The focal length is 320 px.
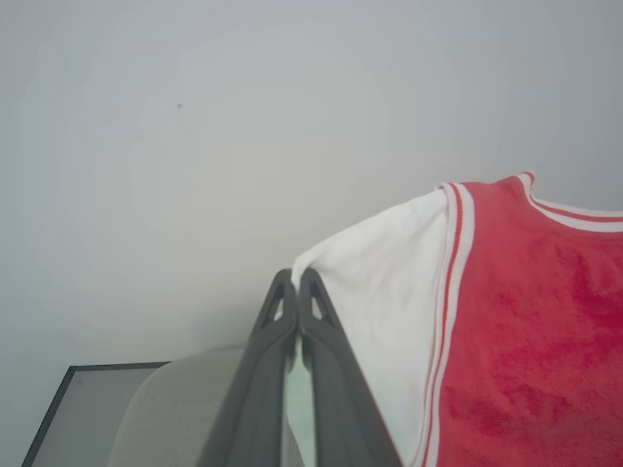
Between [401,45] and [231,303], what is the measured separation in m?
0.486

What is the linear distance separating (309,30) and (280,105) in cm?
8.1

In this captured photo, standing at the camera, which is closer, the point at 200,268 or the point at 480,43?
the point at 480,43

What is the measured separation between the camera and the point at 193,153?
40.2 centimetres

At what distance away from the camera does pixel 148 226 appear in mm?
470

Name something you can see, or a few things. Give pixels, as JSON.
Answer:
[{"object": "dark-framed panel", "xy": [76, 403]}]

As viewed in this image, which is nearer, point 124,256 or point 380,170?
point 380,170

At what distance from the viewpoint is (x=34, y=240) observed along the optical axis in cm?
46.6

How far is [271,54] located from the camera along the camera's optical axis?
337mm

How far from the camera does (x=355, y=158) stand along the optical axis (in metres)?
0.421

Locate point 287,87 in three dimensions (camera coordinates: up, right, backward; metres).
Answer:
(0.162, -0.027, -0.359)

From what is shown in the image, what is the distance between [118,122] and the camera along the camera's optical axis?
0.371 m

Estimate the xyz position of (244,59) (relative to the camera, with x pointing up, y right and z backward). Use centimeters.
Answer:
(18.4, -7.0, -33.9)

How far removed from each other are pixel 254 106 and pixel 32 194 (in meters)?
0.340

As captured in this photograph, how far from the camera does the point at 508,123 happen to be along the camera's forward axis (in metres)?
0.402

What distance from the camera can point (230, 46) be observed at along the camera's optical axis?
0.330m

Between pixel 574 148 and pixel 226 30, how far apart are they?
463 mm
